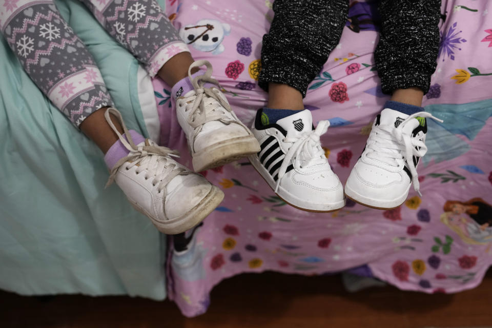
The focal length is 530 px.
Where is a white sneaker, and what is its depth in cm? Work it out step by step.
Location: (162, 185)
Opposite edges: (104, 115), (201, 220)
Span in pixels = sqrt((201 - 104)^2 + (220 - 115)^2) = 143 px
Real span ≈ 16.9 cm
Distance from the camera = focal length * real span / span in pixels = 530 * 16.9 / 143 = 62.6 cm
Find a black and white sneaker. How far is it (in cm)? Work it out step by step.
Location: (297, 162)
Opposite edges: (260, 109), (329, 210)
Span in pixels = sqrt((329 - 260)^2 + (210 - 109)^2) = 122 px
Real span ≈ 14.7 cm
Distance from the camera = focal length * real span / span in pixels = 530 * 14.7 / 122 = 63.9 cm
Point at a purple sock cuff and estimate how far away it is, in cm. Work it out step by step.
Location: (186, 85)
Opposite edges: (170, 93), (204, 72)
Span in pixels = sqrt((204 - 170)^2 + (93 - 72)^2) = 40 px
Real span ≈ 4.9 cm
Distance from the camera = focal length * real span / span in pixels = 530 * 4.9 / 40 = 64.9 cm
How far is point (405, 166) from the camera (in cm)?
64.3
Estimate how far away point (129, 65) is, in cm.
70.3
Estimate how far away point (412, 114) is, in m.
0.65
